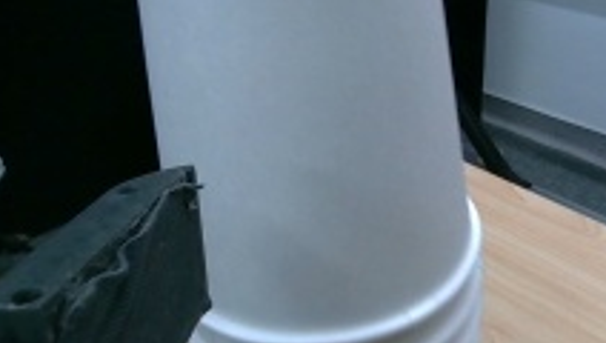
<question>What's the depth of point (575,338) in this frame?</question>
<answer>That's 16.7 inches.</answer>
<question>Does this frame include the top cup?</question>
<answer>Yes</answer>
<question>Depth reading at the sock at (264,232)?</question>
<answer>The camera can't see the sock from here.</answer>
